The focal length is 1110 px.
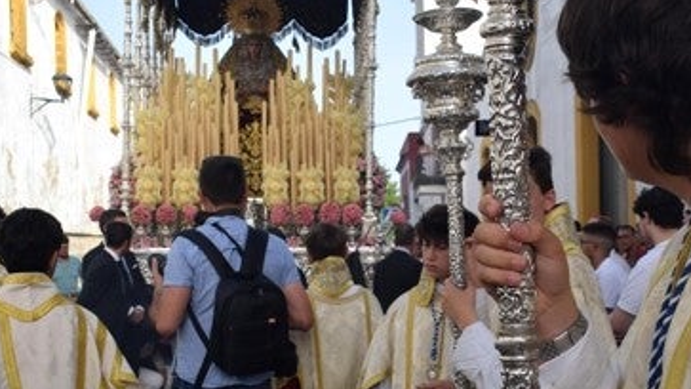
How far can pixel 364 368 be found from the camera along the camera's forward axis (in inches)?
179

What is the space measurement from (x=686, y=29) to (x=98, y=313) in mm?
6788

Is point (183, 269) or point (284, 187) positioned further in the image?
point (284, 187)

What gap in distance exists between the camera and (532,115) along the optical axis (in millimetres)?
16073

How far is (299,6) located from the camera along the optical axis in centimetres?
1555

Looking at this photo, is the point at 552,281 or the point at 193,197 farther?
the point at 193,197

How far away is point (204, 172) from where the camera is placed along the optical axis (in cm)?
504

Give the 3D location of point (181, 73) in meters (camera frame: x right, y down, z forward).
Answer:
(-1.92, -1.42, 13.31)

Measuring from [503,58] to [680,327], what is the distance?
650mm

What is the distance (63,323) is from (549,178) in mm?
1909

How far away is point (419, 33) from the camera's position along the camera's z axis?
84.2 feet

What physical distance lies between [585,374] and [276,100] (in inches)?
445

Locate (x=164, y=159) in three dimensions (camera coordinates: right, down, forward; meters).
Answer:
(-2.01, -0.39, 12.62)

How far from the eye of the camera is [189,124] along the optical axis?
12831mm

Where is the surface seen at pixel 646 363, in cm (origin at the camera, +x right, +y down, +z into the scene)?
(48, 27, 173)

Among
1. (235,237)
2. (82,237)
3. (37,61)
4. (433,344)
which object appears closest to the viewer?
(433,344)

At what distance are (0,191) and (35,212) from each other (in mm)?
16573

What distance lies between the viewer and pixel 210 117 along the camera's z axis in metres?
13.0

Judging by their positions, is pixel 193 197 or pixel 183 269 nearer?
pixel 183 269

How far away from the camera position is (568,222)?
12.6 ft

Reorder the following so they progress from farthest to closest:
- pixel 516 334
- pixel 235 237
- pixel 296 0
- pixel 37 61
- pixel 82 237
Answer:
pixel 82 237 > pixel 37 61 > pixel 296 0 > pixel 235 237 > pixel 516 334

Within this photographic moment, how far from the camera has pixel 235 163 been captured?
5060 millimetres

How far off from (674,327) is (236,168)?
12.3ft
